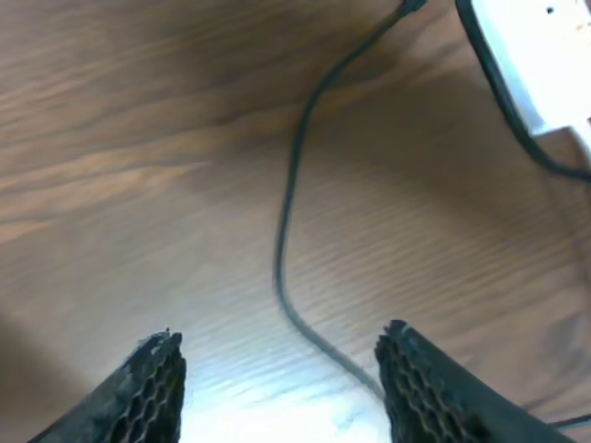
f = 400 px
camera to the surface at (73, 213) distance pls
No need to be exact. Looking through the camera, the surface at (73, 213) is about 9 in away.
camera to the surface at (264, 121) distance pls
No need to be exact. Looking through the camera, the surface at (264, 121) is about 10 in away.
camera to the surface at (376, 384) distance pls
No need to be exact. Looking through the camera, the surface at (376, 384) is about 10 in away.
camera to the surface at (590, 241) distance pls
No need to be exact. Looking through the camera, the surface at (590, 241) is about 11 in away.
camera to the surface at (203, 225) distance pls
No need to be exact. Looking through the camera, the surface at (203, 225) is about 10 in away.
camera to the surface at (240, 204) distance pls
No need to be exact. Looking through the camera, the surface at (240, 204) is about 10 in away.
